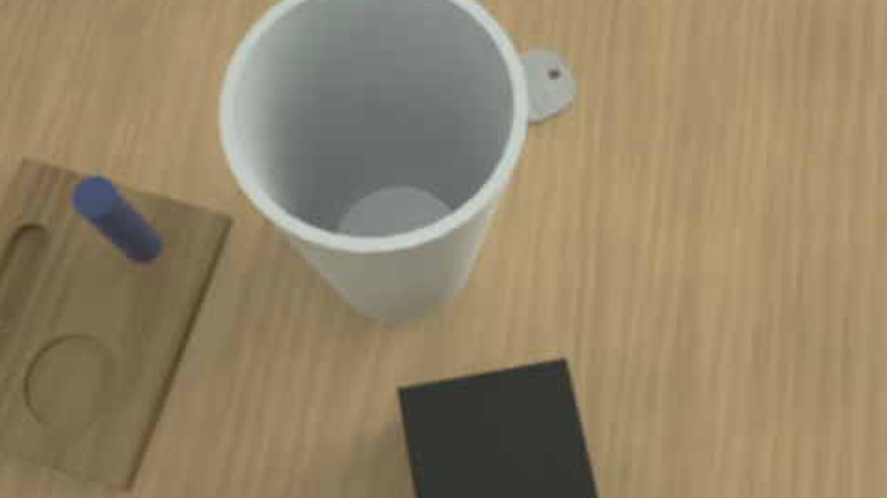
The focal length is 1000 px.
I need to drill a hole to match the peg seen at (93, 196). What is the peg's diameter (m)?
0.012 meters.

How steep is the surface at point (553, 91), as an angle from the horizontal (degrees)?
0°.

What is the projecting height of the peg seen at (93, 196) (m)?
0.048 meters.

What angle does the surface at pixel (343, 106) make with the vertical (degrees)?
5°.

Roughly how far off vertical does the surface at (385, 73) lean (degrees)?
5°.

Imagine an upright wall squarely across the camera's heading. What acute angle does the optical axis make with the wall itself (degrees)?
17°.

